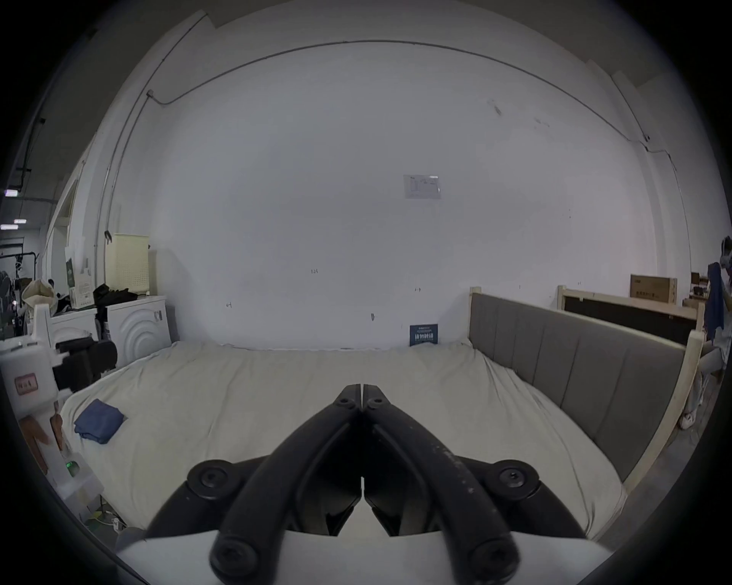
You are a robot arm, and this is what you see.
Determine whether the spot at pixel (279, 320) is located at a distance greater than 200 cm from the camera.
No

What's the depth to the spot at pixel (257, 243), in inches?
49.1 in

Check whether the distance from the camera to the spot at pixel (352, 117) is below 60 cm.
No

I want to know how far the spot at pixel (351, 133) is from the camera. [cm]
117.6 cm

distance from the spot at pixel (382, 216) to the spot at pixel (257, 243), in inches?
31.6 in

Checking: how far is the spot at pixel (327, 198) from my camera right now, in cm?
122.4 cm

